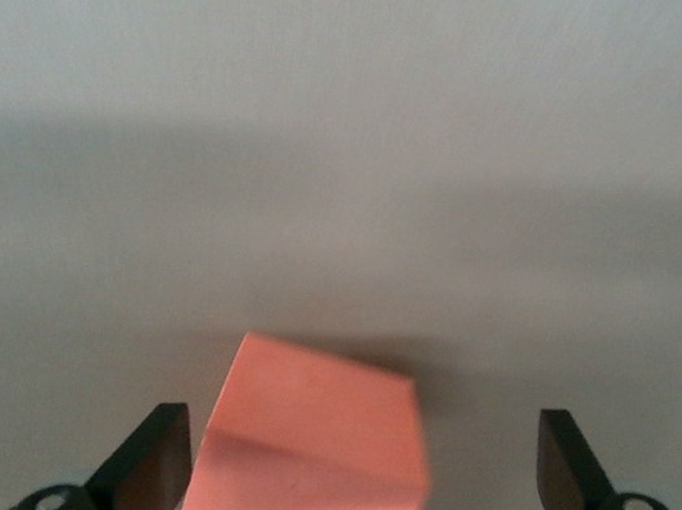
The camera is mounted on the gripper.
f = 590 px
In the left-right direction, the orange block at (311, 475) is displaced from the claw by 1.4 cm left.
